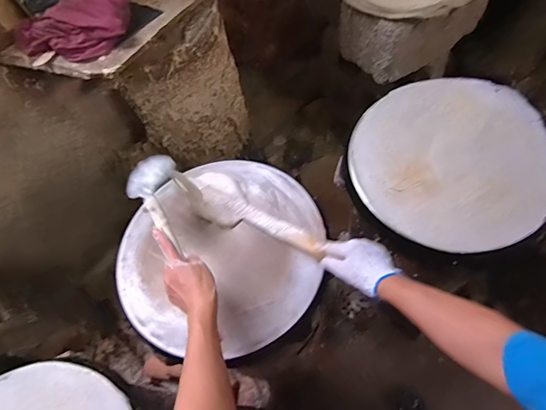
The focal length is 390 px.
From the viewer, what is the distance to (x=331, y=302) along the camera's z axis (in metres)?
1.39

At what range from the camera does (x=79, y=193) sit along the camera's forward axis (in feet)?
4.05

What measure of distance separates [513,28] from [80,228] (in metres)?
1.60

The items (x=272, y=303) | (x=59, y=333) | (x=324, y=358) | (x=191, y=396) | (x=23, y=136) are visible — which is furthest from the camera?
(x=324, y=358)

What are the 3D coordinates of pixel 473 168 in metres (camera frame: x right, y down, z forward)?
(0.392, -0.071, 0.739)

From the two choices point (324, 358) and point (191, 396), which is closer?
point (191, 396)

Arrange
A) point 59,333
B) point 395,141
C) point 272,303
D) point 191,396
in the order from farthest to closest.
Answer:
point 59,333, point 395,141, point 272,303, point 191,396

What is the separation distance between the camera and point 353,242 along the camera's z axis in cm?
63.8

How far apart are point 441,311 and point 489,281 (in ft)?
2.29

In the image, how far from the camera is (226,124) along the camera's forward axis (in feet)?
3.53

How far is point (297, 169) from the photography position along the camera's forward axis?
5.732 ft

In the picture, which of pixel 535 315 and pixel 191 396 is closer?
pixel 191 396

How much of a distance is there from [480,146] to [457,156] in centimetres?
5.4

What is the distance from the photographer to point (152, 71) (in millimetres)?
854

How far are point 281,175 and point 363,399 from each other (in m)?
0.93

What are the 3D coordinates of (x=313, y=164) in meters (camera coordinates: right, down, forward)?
(0.181, -0.182, 1.721)

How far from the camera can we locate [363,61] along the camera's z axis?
46.05 inches

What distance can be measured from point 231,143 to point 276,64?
2.560 ft

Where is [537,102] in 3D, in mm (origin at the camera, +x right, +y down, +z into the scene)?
(1056, -408, 1497)

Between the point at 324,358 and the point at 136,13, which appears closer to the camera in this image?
the point at 136,13

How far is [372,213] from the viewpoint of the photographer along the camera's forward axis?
0.73 metres

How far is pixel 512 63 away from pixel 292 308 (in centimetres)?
132.0

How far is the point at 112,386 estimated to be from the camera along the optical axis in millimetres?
655
